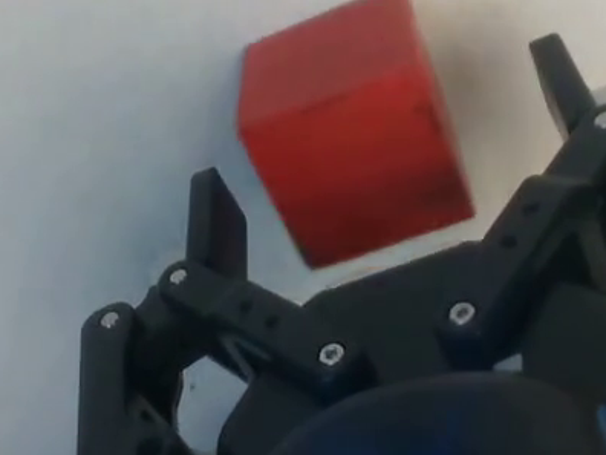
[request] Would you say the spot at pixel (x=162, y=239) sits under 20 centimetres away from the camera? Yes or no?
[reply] no
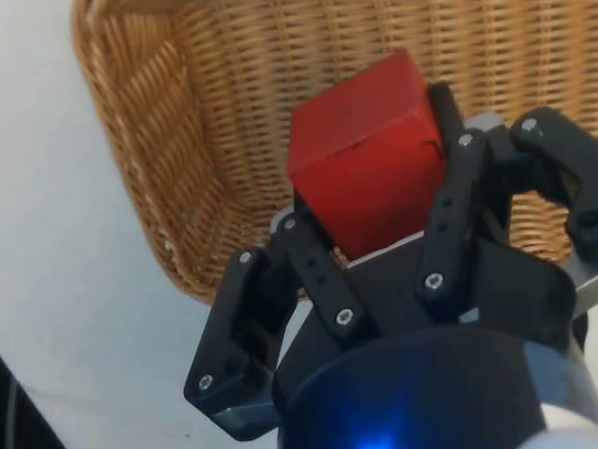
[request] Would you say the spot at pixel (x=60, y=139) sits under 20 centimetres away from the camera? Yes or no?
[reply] no
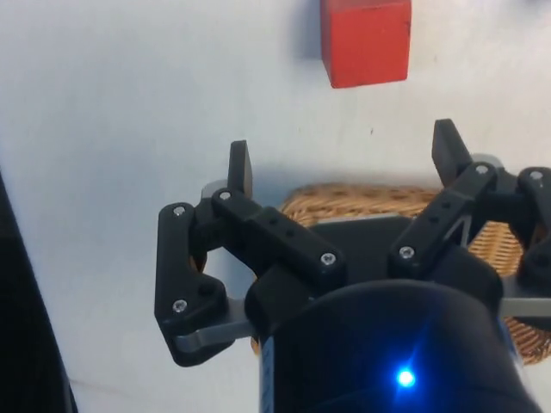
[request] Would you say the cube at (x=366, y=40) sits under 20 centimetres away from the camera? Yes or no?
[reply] no
